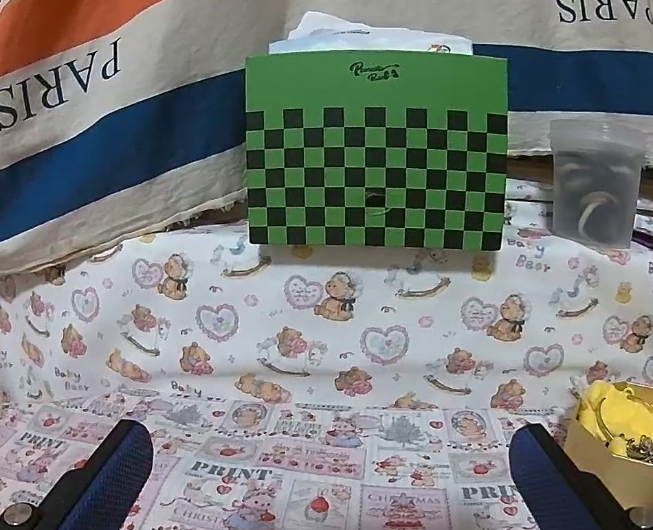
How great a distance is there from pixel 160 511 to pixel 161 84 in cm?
29.8

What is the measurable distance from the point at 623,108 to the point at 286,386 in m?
0.413

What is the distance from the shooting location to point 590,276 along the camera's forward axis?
286 mm

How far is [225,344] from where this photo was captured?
1.072 ft

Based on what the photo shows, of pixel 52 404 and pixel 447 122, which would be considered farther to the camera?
pixel 52 404

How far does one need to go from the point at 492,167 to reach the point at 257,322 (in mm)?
204

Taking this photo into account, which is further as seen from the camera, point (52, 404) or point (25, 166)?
point (52, 404)

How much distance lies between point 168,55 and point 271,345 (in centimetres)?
24.2

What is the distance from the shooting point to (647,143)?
317mm

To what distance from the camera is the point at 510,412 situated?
30.7cm

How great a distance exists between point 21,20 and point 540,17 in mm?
456

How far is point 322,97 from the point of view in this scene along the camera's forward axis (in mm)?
256

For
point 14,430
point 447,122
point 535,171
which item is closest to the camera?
point 447,122

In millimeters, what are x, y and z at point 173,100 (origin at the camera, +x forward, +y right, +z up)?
(297, -118, 130)

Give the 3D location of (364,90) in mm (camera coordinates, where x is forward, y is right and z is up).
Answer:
(252, 24, 111)

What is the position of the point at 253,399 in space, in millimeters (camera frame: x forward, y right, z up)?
(339, -62, -112)

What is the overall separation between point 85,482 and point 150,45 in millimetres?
311

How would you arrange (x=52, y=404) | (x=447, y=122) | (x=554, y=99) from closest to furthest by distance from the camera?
1. (x=447, y=122)
2. (x=52, y=404)
3. (x=554, y=99)

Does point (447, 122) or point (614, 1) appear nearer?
point (447, 122)

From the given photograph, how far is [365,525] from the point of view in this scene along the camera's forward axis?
20.2 cm

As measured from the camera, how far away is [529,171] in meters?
0.391

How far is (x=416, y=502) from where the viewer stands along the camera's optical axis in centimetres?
22.0

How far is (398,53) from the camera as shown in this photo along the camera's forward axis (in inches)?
9.55
